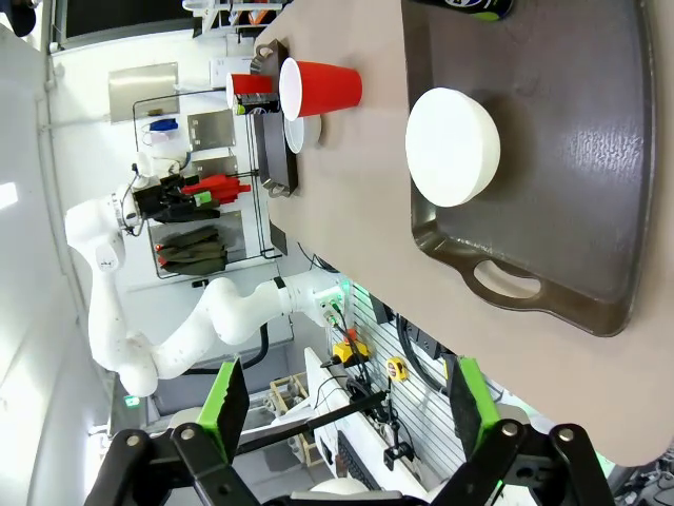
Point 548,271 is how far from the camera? 31.7 centimeters
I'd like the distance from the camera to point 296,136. 71.1 centimeters
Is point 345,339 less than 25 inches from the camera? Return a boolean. false
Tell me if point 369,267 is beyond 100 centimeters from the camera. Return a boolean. false
